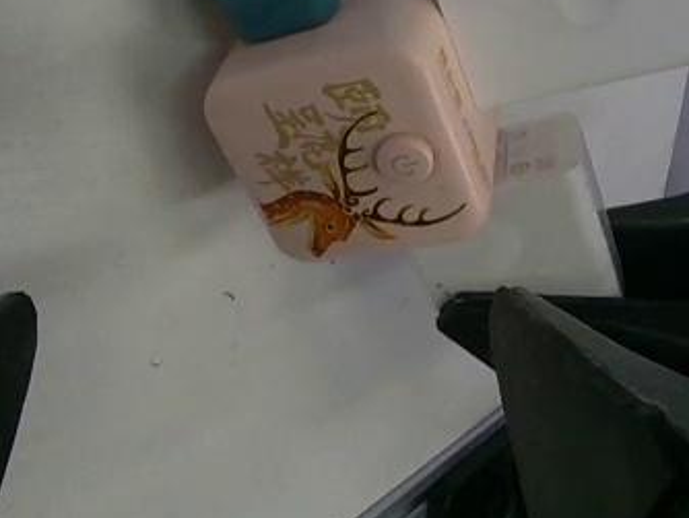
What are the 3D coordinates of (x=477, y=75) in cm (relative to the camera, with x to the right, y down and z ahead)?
(3.0, -4.2, 18.2)

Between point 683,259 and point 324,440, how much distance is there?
14.9 centimetres

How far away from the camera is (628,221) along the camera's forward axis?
0.815 ft

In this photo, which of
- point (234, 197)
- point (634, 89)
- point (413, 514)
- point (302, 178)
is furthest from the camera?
point (634, 89)

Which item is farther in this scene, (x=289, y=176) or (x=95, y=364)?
(x=95, y=364)

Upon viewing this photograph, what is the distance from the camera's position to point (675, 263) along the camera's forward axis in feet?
0.823

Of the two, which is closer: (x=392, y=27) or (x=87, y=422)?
(x=392, y=27)

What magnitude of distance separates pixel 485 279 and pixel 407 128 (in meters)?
0.071

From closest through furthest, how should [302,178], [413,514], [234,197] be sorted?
1. [302,178]
2. [234,197]
3. [413,514]

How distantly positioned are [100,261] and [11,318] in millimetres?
67

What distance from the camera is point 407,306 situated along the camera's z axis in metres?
0.344

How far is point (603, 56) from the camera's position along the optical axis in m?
0.173

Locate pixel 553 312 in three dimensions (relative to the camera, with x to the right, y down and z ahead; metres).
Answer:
(0.034, 0.008, 0.133)

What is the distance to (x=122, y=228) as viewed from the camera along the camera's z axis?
204 millimetres

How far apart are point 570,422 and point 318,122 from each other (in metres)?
0.089

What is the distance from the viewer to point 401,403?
14.41 inches

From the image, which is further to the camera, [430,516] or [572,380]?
[430,516]

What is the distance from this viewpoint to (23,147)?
0.174m

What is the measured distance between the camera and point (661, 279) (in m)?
0.256

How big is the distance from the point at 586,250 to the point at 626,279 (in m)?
0.048

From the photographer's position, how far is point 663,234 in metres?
0.245

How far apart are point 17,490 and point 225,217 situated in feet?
0.295

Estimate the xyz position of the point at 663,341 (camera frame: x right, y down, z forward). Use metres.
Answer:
(0.082, 0.021, 0.215)
